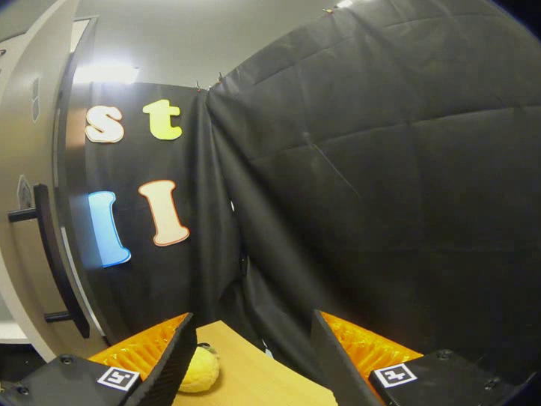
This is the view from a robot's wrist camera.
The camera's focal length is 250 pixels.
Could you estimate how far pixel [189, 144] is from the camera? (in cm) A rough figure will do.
116 cm

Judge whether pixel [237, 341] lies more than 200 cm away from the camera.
no

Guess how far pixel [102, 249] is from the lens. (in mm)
646 mm

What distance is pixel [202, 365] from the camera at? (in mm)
482 mm

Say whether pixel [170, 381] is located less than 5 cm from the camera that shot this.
no

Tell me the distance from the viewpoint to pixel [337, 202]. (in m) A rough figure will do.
0.74 m

